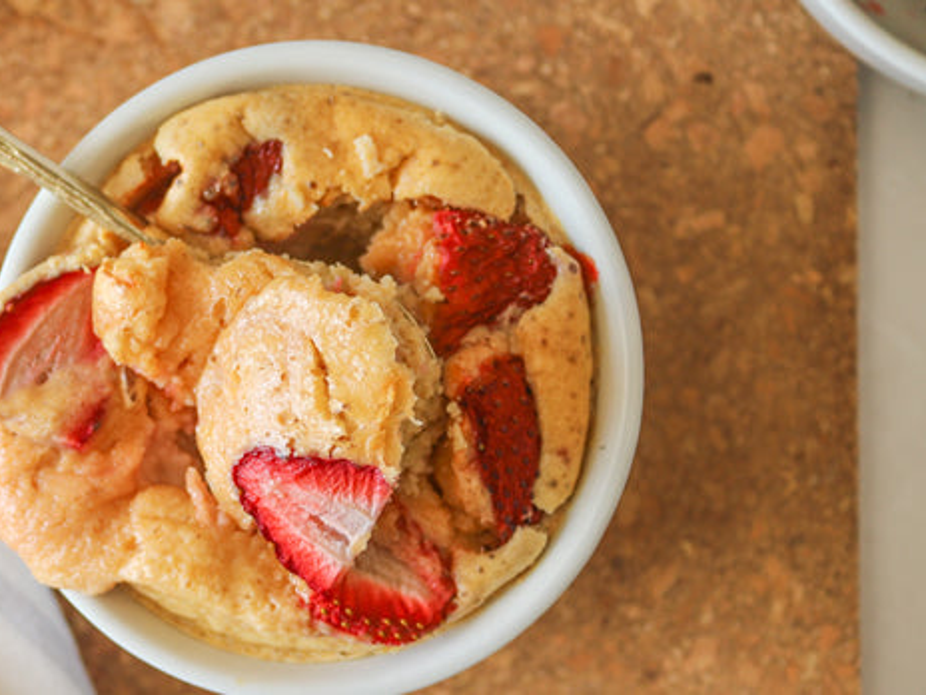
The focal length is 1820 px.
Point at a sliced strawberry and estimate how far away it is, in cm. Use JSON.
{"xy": [499, 444], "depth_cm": 26.6}
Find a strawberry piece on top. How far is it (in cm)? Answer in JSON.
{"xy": [40, 362], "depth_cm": 27.0}
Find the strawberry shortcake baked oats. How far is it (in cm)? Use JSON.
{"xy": [294, 380], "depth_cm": 25.2}
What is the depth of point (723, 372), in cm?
32.5
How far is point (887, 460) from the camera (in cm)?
33.2
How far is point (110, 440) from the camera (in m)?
0.276
